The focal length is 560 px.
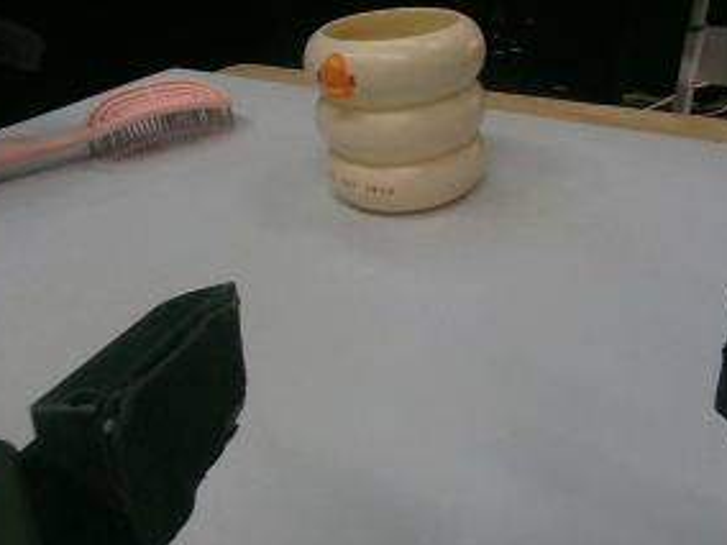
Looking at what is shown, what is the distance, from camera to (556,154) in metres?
0.370

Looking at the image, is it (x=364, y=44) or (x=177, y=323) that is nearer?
(x=177, y=323)

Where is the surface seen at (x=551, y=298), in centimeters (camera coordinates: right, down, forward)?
(8.8, 1.2, 25.2)

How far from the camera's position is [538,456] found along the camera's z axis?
0.612 ft

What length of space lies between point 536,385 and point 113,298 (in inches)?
8.71

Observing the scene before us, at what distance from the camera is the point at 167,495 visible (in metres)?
0.071

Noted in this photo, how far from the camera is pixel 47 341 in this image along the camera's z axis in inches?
11.13

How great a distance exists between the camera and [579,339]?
0.228 m

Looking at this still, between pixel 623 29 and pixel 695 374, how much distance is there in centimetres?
163.0

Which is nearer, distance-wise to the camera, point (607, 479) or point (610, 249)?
point (607, 479)

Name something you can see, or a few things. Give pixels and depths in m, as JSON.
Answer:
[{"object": "cup", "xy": [400, 103], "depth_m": 0.291}, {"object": "hairbrush", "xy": [101, 124], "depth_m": 0.461}]

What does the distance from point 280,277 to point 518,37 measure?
6.070 feet

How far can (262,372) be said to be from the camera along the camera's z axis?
0.796 feet

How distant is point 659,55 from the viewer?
1524mm

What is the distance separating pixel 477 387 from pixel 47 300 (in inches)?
9.28

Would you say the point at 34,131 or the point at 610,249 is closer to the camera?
the point at 610,249

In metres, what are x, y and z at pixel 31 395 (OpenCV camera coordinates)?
(-0.142, 0.053, 0.254)

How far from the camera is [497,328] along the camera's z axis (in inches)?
9.49
